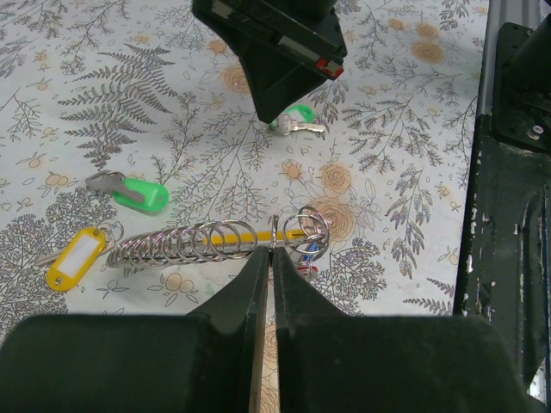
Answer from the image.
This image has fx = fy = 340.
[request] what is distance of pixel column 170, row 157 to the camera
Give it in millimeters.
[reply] around 283 mm
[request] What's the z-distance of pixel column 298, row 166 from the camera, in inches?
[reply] around 11.4 in
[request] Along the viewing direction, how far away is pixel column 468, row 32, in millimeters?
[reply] around 411 mm
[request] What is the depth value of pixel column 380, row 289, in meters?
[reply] around 0.246 m
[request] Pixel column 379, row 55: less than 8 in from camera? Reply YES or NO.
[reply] NO
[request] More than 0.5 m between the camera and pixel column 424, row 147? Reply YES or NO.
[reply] NO
